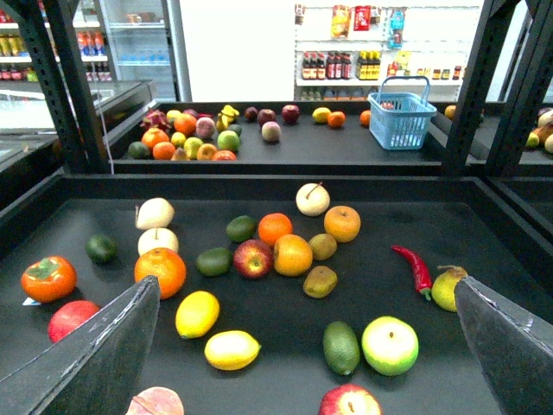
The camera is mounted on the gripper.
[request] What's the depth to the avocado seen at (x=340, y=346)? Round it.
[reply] 53 cm
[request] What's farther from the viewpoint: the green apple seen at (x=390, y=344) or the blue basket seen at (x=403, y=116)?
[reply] the blue basket
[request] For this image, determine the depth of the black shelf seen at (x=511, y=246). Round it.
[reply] 80 cm
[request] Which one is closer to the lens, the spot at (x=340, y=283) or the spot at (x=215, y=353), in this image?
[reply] the spot at (x=215, y=353)
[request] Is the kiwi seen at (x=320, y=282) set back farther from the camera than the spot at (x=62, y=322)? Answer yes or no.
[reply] yes
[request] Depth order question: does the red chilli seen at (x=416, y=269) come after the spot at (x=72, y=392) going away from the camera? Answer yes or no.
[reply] yes
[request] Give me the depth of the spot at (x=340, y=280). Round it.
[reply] 72 cm
